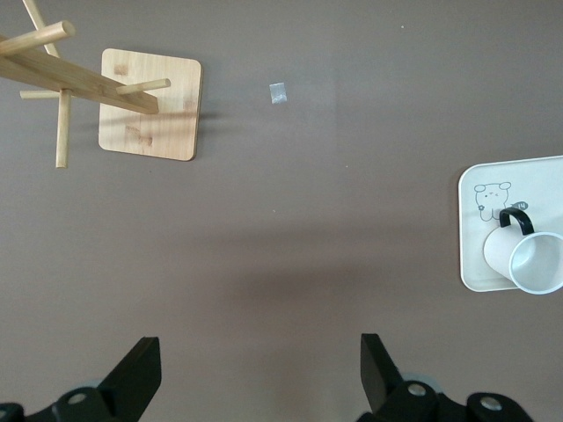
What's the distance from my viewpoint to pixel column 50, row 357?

Pixel column 50, row 357 sits 25.1 in from the camera.

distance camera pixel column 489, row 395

Judging by eye, pixel column 489, row 395 is 3.9 in from the camera.

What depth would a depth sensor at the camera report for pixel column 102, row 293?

Seen from the camera, pixel column 102, row 293 lies at a depth of 24.2 in.

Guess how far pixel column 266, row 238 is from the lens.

Measured from the camera, pixel column 266, row 238 is 23.1 in away.

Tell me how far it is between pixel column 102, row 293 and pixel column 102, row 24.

The straight-line distance between pixel column 102, row 293 and pixel column 102, row 24 is 17.9 in.

